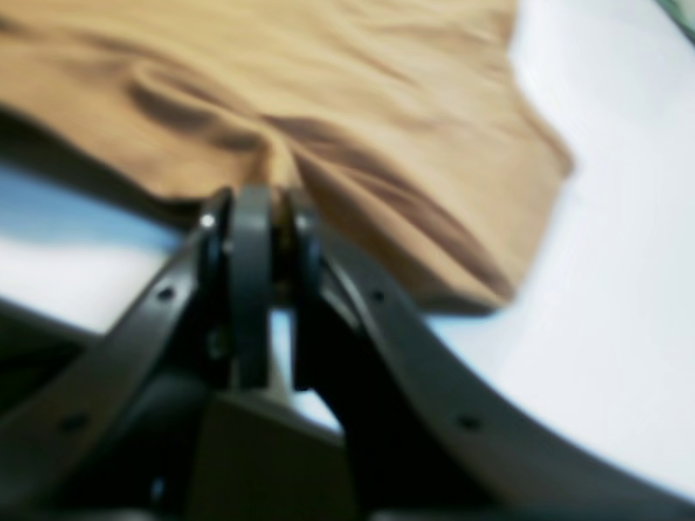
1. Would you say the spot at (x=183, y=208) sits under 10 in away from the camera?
Yes
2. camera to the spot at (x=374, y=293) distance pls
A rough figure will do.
I'd say 9 cm.
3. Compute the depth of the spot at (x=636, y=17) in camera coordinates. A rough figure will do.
That's 46 cm.
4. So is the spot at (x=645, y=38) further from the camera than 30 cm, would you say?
Yes
